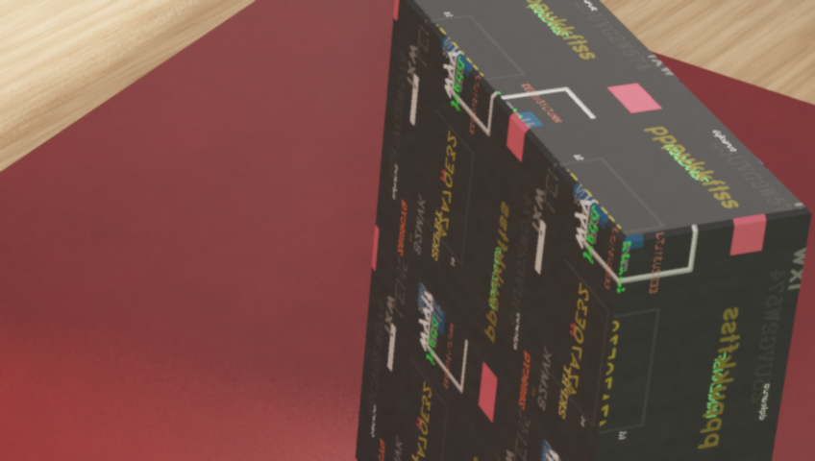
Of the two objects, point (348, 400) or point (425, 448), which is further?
point (348, 400)

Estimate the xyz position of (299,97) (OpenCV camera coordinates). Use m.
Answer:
(-0.029, -0.036, 0.926)

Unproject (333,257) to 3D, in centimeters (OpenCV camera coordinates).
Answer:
(-1.8, 0.7, 85.6)

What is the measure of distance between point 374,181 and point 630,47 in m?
0.290

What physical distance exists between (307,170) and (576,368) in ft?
1.077

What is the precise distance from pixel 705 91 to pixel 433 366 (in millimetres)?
335

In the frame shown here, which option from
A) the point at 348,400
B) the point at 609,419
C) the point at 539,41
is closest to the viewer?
the point at 609,419

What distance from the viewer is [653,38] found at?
97.7 centimetres

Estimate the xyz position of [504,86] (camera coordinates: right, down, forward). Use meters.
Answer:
(0.017, -0.025, 0.589)

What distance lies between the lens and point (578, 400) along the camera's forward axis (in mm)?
572

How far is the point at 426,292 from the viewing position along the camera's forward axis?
62.6 centimetres

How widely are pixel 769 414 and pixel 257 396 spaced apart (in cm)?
23.9

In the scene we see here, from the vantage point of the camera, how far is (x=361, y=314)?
2.736 ft

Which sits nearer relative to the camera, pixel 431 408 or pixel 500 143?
pixel 500 143

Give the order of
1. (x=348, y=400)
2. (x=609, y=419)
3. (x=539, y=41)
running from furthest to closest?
(x=348, y=400), (x=539, y=41), (x=609, y=419)

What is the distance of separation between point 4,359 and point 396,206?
0.197 meters

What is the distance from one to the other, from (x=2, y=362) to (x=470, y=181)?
23.2 centimetres

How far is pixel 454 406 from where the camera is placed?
62.2 centimetres

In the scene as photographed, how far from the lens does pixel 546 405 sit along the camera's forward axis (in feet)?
1.917

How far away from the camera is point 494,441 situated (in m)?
0.607

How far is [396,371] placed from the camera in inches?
25.40

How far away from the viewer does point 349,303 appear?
0.838 metres

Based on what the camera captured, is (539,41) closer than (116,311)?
Yes
